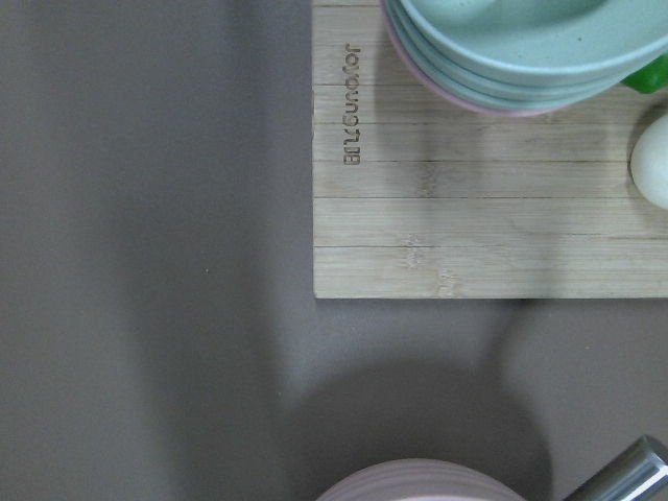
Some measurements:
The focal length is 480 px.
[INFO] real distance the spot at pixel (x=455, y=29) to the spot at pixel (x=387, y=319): 178 millimetres
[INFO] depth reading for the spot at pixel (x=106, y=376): 325 millimetres
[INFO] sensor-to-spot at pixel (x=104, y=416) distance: 328 millimetres
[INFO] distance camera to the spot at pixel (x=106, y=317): 320 millimetres
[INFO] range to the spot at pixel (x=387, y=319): 319 millimetres
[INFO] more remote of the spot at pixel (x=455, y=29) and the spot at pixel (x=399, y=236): The spot at pixel (x=399, y=236)
